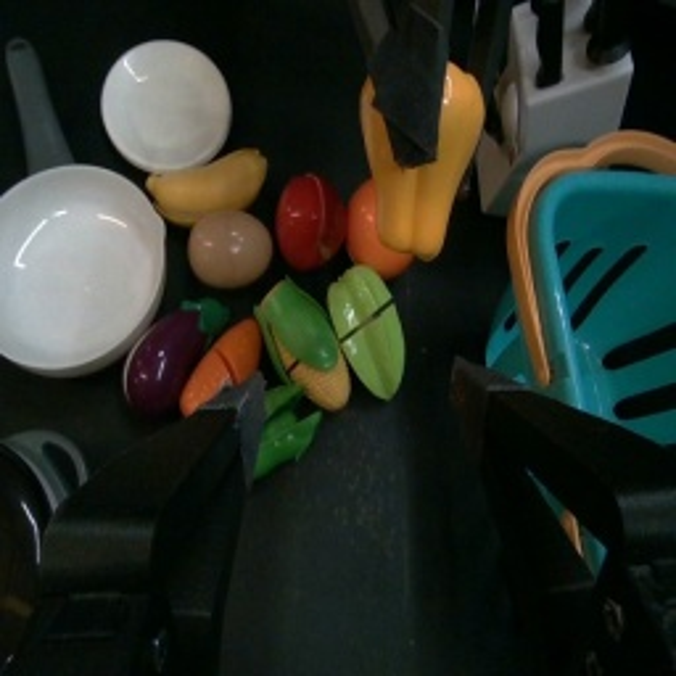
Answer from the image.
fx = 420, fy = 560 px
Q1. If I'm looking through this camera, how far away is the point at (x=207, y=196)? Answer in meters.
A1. 0.314 meters

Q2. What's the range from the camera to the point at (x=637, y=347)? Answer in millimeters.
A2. 345 millimeters

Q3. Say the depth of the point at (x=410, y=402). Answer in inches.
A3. 13.1 inches

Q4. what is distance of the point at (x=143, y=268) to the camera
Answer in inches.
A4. 11.9 inches

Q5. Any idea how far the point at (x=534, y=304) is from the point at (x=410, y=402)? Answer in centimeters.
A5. 12.5 centimeters

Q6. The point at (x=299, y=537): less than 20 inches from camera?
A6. yes

